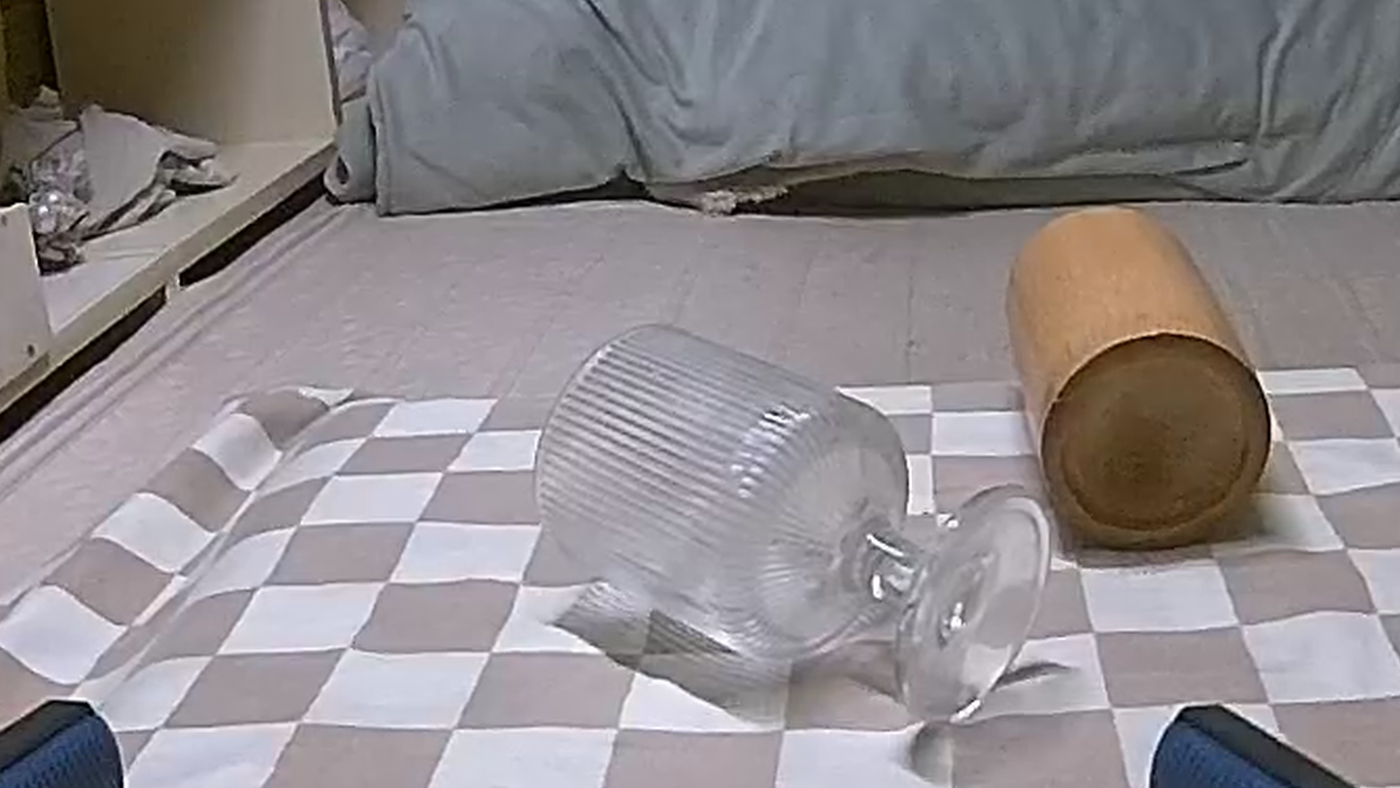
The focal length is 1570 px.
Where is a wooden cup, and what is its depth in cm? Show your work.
Location: (1144, 398)
Edges: (1027, 402), (1242, 348)
Span in the image = sqrt((1242 - 1027)^2 + (402 - 348)^2) = 222 px
Real span: about 6.5 cm
Distance = focal length * real span / span in the image = 1570 * 6.5 / 222 = 46.0 cm
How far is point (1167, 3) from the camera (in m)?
1.091
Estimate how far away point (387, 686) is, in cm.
41.0
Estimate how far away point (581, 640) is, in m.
0.426
